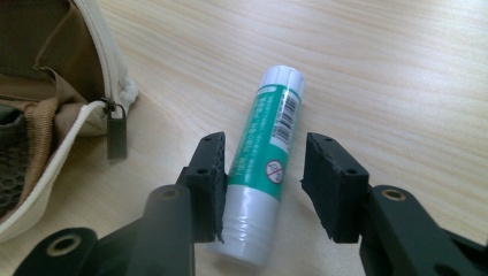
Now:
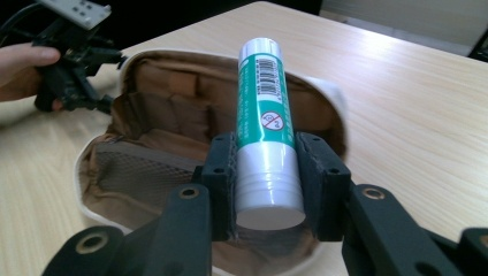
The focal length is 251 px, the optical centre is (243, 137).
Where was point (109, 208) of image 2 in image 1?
out of view
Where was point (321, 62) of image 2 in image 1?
out of view
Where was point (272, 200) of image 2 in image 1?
moved
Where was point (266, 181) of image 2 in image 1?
moved
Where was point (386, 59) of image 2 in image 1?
out of view
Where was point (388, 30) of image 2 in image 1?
out of view
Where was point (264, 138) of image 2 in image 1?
moved
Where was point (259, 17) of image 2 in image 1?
out of view
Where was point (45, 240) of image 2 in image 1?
out of view
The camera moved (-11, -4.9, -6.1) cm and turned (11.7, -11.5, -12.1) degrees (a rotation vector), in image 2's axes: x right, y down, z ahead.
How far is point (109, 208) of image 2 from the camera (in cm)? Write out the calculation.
Same point in image 1: out of view, so can't triangulate
Estimated depth ≈ 21.5 cm
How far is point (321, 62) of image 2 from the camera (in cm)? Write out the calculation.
Same point in image 1: out of view, so can't triangulate
Estimated depth ≈ 39.5 cm
